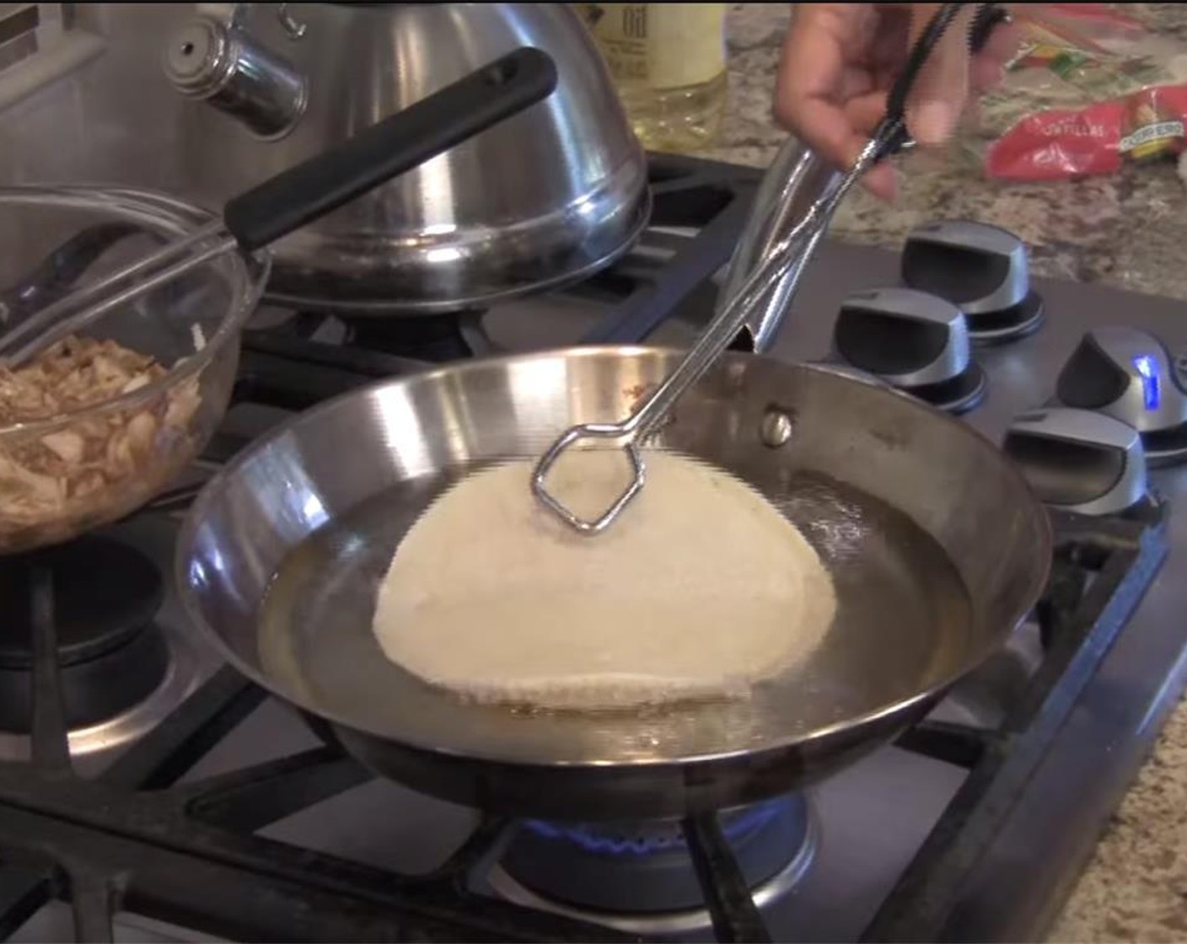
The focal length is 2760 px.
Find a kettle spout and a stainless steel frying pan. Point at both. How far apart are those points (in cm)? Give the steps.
Kettle spout: pixel (235, 76), depth ≈ 113.8 cm
Stainless steel frying pan: pixel (742, 418), depth ≈ 105.8 cm
Gap in the image plane ≈ 25.0 cm
Depth gap = 113.8 − 105.8 = 8.0 cm
Straight-line distance = √(gap in the image plane² + depth gap²) = √(25.0² + 8.0²) = 26.2 cm
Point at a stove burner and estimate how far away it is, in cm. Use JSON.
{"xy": [651, 867], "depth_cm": 91.4}
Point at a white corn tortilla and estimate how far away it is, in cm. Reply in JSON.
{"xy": [602, 588], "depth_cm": 95.5}
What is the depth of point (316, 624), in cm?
96.8
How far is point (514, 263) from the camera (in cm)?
119.9
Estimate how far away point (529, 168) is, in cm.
120.1
